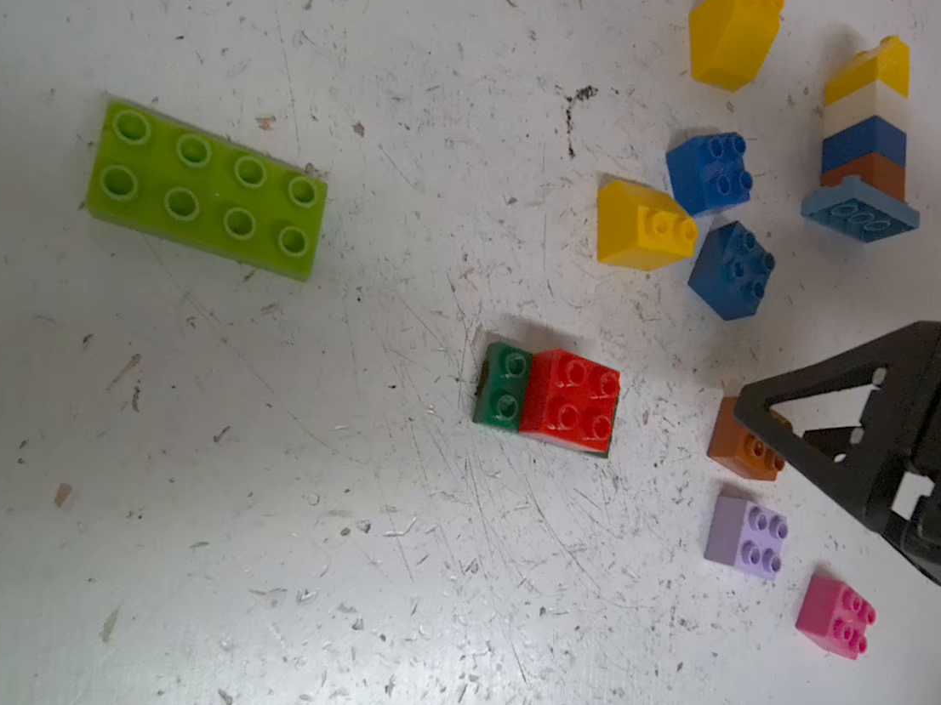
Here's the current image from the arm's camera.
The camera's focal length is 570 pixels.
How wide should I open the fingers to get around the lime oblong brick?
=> 0.034 meters
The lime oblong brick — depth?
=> 0.175 meters
